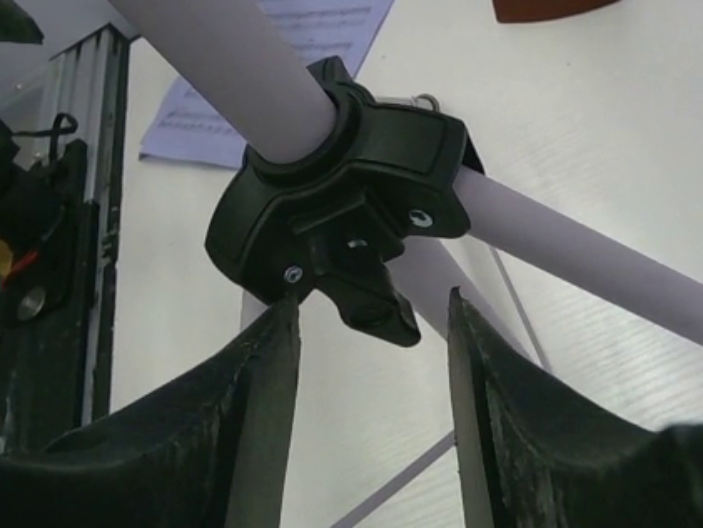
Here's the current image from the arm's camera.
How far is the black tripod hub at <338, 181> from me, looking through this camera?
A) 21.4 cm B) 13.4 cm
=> B) 13.4 cm
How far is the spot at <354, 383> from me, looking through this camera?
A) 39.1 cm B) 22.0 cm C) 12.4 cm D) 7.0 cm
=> A) 39.1 cm
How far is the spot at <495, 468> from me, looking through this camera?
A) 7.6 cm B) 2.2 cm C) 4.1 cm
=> A) 7.6 cm
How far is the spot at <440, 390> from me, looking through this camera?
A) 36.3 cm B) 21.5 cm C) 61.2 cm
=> A) 36.3 cm
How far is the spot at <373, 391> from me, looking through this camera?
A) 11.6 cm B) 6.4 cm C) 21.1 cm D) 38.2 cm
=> D) 38.2 cm
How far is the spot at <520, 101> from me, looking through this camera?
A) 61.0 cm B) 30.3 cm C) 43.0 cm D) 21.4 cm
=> C) 43.0 cm
